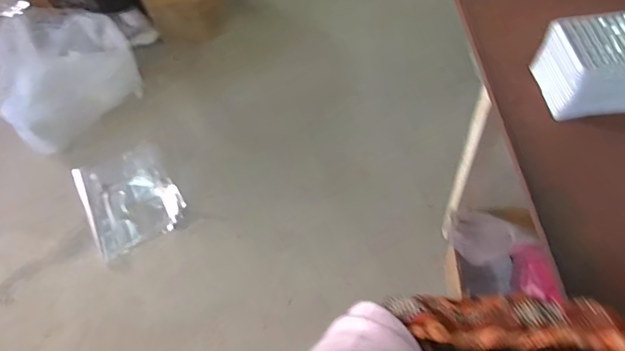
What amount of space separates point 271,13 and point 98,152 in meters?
1.021

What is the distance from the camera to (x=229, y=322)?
124.0 centimetres

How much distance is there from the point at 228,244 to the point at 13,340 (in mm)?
572

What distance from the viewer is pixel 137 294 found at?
130.1cm

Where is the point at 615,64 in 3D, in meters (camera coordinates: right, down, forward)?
(0.374, -0.137, 0.524)

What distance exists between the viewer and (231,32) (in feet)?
6.561

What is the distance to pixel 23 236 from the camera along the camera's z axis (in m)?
1.455

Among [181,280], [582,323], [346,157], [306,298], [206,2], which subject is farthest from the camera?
[206,2]

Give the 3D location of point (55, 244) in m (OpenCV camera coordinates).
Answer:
(-0.744, 0.194, 1.420)

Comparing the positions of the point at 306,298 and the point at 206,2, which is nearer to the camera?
the point at 306,298

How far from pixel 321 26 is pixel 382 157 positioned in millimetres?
1063

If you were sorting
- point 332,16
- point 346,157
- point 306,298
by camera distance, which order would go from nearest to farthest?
point 306,298 < point 346,157 < point 332,16

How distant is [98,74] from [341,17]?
1.187 meters

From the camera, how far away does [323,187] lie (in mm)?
1413

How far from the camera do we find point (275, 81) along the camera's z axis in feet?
5.780

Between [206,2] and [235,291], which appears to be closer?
[235,291]

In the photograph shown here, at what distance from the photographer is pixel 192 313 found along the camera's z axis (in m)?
1.262

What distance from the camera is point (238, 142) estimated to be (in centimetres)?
151.4

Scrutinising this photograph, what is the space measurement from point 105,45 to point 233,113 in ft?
1.488

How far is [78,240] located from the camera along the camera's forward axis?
1415 mm

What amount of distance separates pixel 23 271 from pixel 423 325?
4.501 feet

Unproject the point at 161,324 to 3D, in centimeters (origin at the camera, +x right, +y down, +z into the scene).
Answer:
(-38.5, 38.0, 126.0)

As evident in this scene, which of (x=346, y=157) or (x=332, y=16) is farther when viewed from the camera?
(x=332, y=16)
